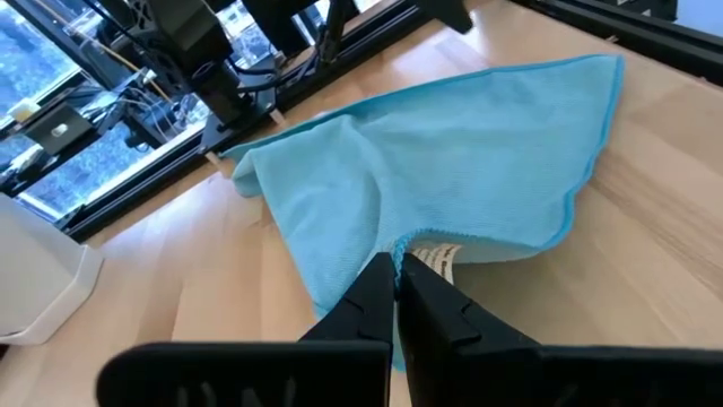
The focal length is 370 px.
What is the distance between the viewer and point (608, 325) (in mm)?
164

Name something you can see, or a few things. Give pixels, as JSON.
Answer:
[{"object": "sewn-in label", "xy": [435, 259]}]

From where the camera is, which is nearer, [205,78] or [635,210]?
[635,210]

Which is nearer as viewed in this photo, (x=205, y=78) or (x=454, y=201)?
(x=454, y=201)

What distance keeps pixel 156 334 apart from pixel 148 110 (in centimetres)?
202.7

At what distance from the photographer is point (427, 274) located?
0.282ft

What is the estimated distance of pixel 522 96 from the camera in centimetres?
27.7

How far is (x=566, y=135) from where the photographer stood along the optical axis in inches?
9.42

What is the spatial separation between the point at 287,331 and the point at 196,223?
0.744 feet

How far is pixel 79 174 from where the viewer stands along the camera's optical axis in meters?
2.674

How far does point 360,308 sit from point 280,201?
25.9cm

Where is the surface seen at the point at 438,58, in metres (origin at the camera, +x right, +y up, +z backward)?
(0.080, 0.160, -0.393)

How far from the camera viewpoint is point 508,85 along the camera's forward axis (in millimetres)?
288

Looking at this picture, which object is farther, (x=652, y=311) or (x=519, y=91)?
(x=519, y=91)

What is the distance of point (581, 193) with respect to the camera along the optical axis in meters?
0.212

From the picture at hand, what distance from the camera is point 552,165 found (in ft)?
0.756

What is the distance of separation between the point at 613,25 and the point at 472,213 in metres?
0.199

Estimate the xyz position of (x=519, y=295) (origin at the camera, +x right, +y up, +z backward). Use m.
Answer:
(0.081, -0.047, -0.192)
